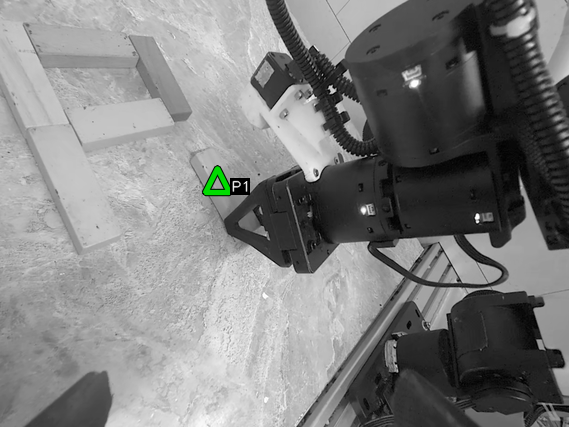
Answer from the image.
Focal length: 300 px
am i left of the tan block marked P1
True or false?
false
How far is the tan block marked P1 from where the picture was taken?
about 30 cm
